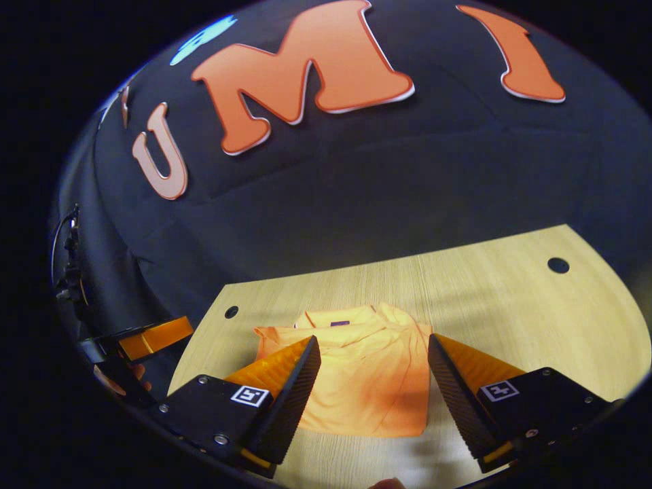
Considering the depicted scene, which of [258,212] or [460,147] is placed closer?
[460,147]

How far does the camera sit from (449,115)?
0.244 meters

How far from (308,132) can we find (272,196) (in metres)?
0.169

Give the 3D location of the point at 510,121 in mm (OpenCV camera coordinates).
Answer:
(288, -243, 206)

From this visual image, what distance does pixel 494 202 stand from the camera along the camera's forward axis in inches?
13.17

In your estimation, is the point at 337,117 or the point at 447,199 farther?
the point at 447,199

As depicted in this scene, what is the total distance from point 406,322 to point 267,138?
0.437 m

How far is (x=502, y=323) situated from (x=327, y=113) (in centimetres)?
47.4

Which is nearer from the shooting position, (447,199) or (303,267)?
(447,199)

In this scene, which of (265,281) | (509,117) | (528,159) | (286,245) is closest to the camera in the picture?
(509,117)

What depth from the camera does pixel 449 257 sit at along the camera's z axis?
0.426 metres

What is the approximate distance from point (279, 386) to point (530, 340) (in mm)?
344

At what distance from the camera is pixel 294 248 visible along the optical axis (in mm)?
537

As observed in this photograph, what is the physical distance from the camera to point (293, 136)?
33.2 centimetres

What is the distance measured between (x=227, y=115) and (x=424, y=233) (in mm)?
490

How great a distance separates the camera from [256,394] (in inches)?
2.67

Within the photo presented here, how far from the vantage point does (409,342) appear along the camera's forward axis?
288mm

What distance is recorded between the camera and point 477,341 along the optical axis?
0.778 feet

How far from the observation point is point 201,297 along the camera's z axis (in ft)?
2.259

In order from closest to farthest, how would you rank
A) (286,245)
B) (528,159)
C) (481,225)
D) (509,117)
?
1. (509,117)
2. (528,159)
3. (481,225)
4. (286,245)

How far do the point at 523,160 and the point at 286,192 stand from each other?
0.470m

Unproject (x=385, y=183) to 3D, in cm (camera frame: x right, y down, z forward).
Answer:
(10.3, -12.7, 36.7)

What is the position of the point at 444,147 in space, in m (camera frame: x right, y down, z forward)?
(0.187, -0.186, 0.289)
